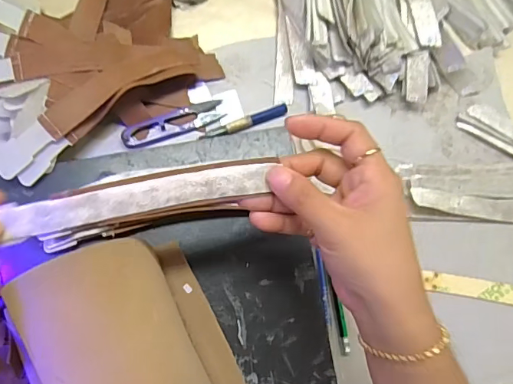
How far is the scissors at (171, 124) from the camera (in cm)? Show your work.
Edge pixels: (122, 144), (222, 115)
True span across the view ≈ 9.9 cm
Span in the image = √((222 - 122)² + (144 - 115)²) = 104 px
Focal length ≈ 430 px
Depth = focal length · true span / span in the image = 430 · 9.9 / 104 = 40.9 cm
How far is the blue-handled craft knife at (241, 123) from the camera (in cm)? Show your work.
Edge pixels: (204, 136), (287, 108)
True span across the view ≈ 8.2 cm
Span in the image = √((287 - 204)² + (136 - 108)²) = 88 px
Depth = focal length · true span / span in the image = 430 · 8.2 / 88 = 40.1 cm
